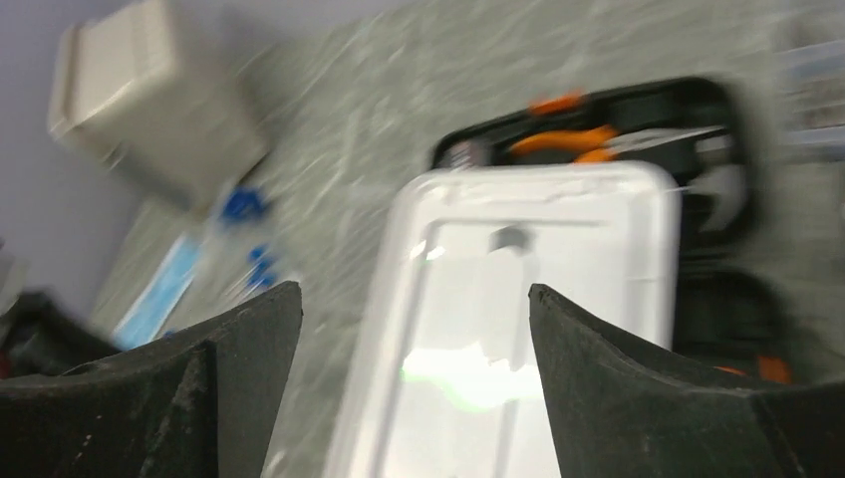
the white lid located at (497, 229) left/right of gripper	right
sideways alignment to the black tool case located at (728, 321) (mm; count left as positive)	-194
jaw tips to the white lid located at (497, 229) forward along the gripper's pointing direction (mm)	145
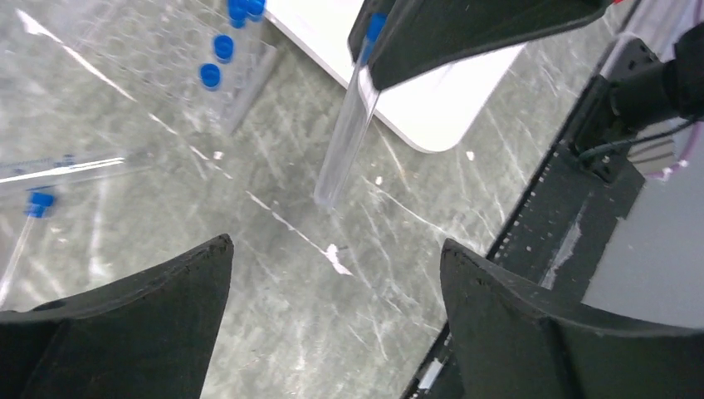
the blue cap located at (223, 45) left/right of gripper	left
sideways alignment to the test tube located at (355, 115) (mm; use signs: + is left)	-8
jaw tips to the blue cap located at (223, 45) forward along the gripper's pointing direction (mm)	136
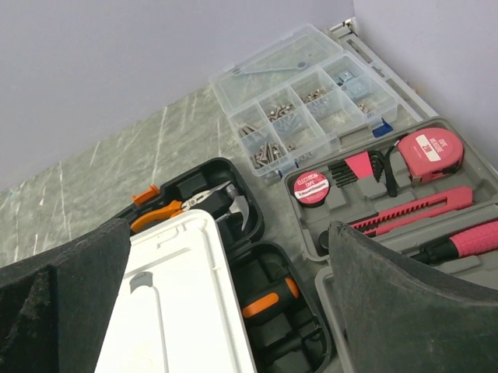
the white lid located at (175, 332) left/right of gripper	left
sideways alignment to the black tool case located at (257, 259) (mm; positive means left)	-25
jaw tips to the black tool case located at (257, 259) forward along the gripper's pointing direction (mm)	98
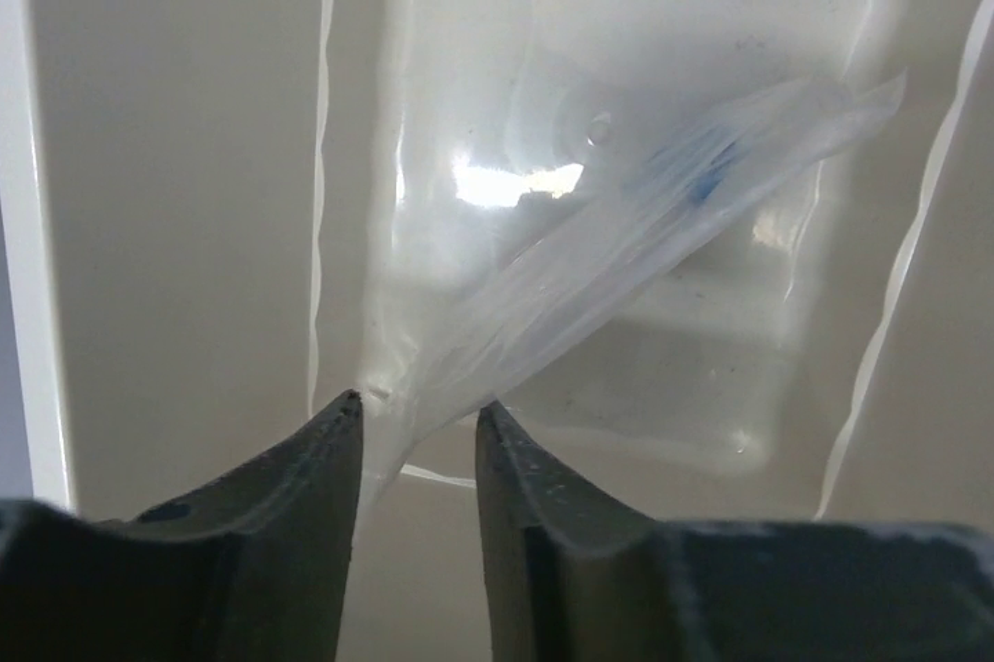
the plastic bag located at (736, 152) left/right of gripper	right
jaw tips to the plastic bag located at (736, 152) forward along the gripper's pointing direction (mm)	97
